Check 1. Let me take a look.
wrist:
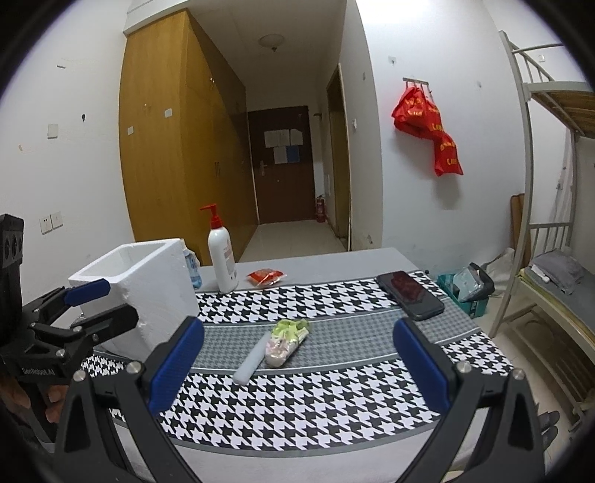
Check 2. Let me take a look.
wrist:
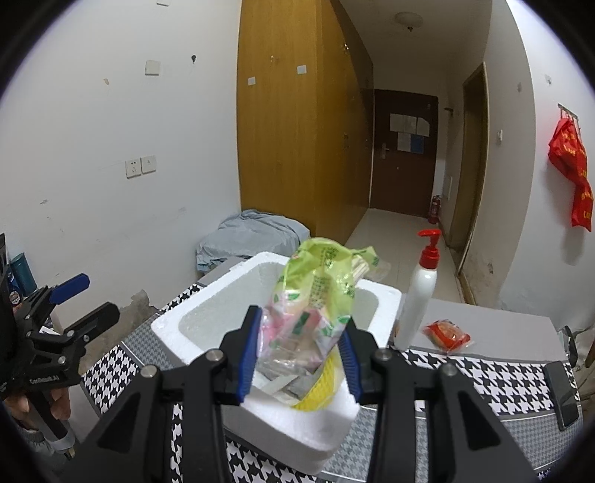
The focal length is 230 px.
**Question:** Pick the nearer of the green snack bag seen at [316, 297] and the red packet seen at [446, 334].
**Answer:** The green snack bag

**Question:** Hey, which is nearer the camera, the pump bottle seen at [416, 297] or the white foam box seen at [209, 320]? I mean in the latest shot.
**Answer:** The white foam box

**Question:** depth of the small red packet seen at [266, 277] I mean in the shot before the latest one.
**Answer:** Roughly 50.1 centimeters

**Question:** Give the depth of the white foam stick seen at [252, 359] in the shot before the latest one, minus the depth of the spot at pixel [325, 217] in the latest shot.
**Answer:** -132.6 centimeters

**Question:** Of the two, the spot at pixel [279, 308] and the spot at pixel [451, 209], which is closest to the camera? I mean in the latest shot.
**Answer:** The spot at pixel [279, 308]

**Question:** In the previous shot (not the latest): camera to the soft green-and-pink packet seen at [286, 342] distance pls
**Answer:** Roughly 29.5 centimeters

